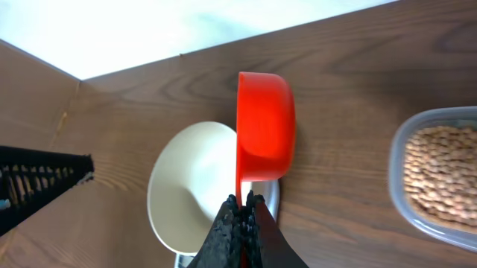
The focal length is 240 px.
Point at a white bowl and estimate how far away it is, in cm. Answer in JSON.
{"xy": [192, 176], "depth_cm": 38.5}
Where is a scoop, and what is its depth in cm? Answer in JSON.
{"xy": [265, 104], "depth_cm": 9.5}
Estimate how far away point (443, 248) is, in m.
0.241
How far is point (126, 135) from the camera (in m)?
0.616
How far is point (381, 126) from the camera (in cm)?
31.0
